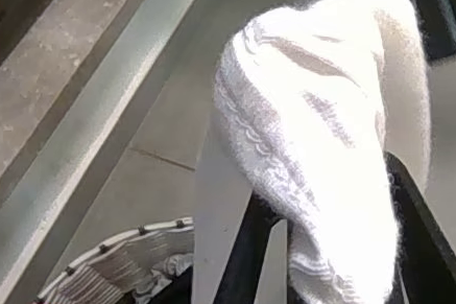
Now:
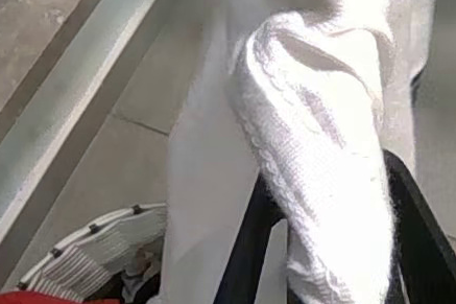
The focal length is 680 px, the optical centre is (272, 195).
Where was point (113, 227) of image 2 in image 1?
[121, 247]
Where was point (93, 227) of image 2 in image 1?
[103, 247]
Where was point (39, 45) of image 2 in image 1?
[57, 86]
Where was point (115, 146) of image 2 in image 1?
[132, 177]
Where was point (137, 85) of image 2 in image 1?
[152, 119]
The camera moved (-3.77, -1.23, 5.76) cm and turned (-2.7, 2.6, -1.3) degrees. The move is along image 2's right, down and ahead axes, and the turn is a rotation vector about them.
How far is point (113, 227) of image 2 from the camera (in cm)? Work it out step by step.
Same point in image 1: (121, 247)
Lens distortion: small
With the camera's turn undone = (121, 247) rotated by (2.7, -2.6, 1.3) degrees = (88, 211)
Disparity in x = 88 - 113 = -25 px
Pixels from centre = 88 - 272 = -184 px
Depth = (focal length * move right - pixels from centre * move ahead) / disparity = (680 * (-3.77) - (-184) * 5.76) / (-25) = (-2563.6 - (-1059.84)) / (-25) = -1503.76 / (-25) = 60.2 cm
